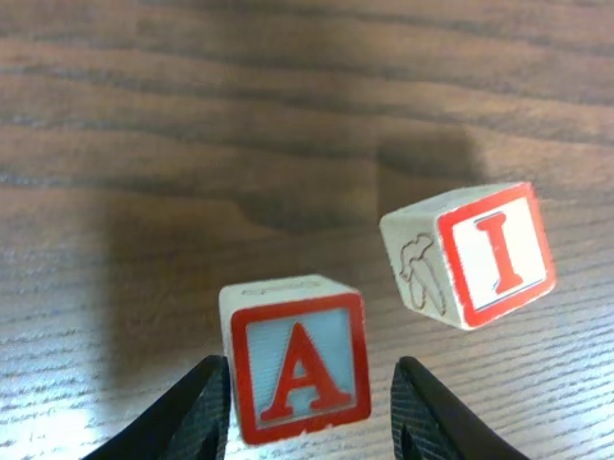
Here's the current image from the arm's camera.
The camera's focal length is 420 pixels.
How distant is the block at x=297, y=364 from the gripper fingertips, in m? 0.013 m.
